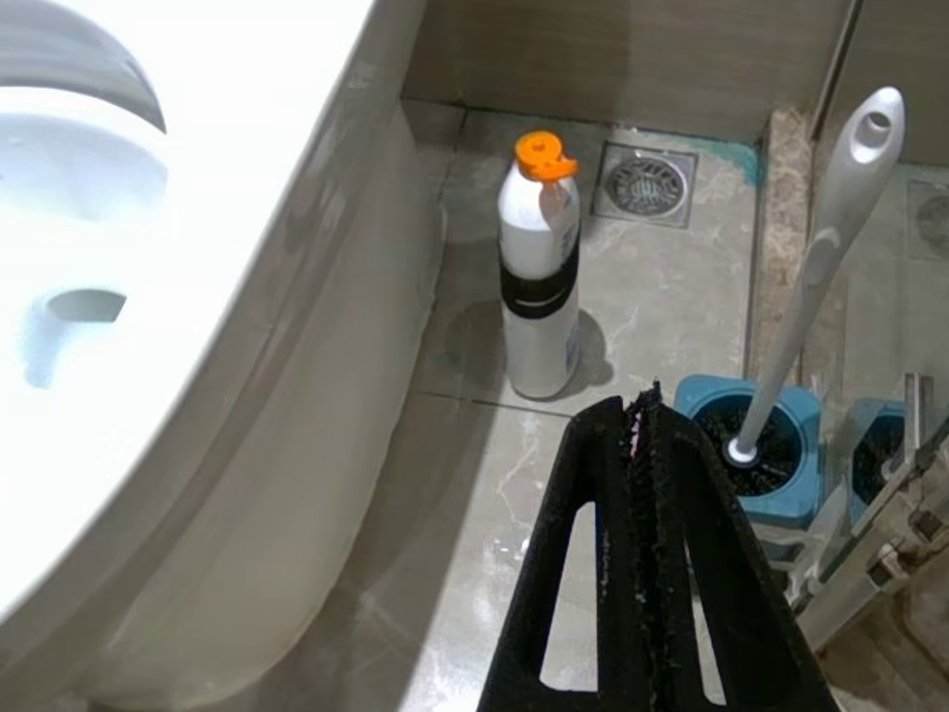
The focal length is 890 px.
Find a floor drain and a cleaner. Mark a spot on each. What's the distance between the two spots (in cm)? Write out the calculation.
Floor drain: at (648, 184), depth ≈ 90.5 cm
Cleaner: at (540, 285), depth ≈ 65.0 cm
Gap in the image plane ≈ 19.4 cm
Depth gap = 90.5 − 65.0 = 25.5 cm
Distance = √(gap in the image plane² + depth gap²) = √(19.4² + 25.5²) = 32.0 cm
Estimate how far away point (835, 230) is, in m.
0.39
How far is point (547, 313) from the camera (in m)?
0.68
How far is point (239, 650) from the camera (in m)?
0.67
